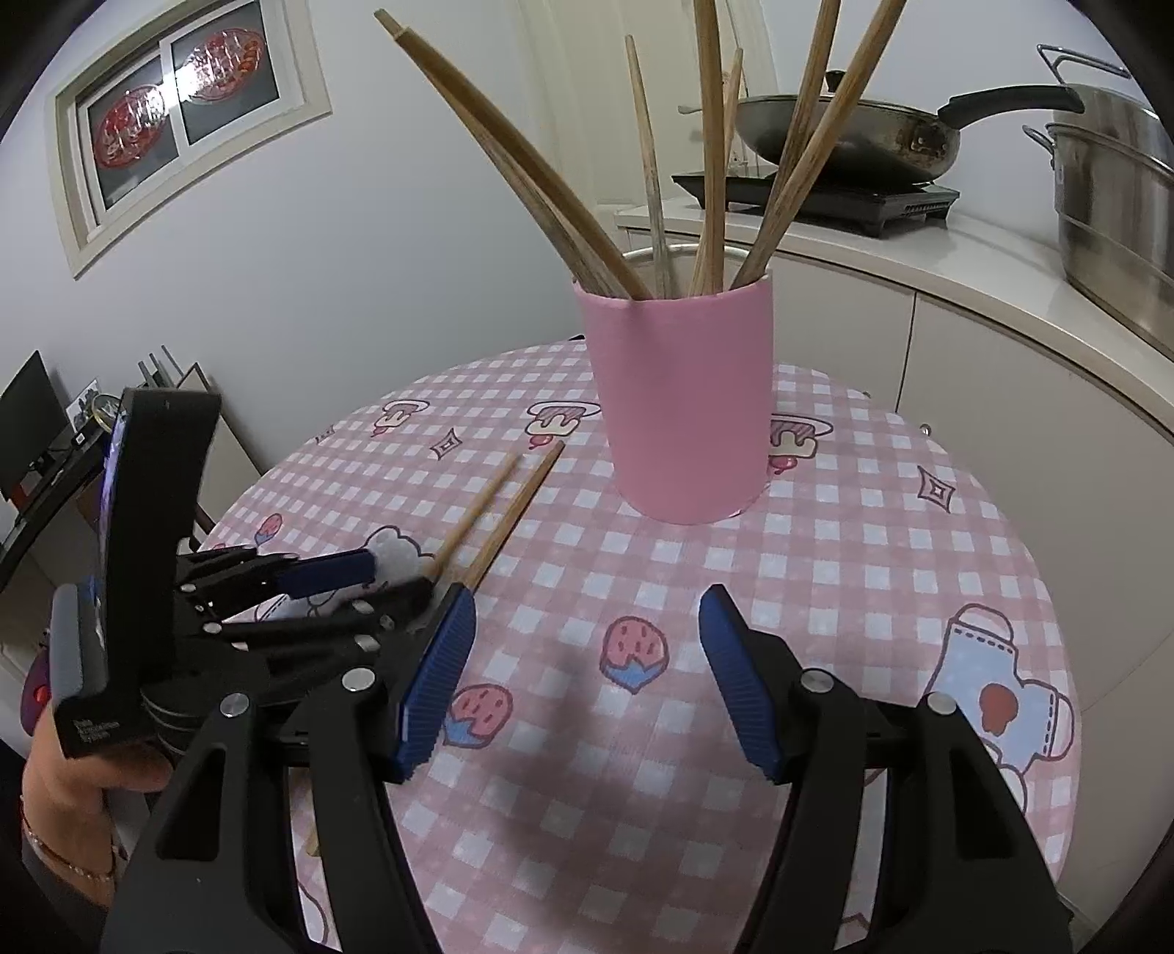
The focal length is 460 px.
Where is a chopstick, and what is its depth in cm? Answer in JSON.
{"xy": [780, 213], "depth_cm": 11.4}
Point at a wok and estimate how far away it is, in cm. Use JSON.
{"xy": [894, 147], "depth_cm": 28.7}
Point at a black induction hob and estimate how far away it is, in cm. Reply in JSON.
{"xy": [833, 203], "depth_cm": 31.9}
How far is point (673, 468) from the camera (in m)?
0.187
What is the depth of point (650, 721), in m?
0.141
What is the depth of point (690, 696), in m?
0.145
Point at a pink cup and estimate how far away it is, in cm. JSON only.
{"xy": [682, 372], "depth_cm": 15.4}
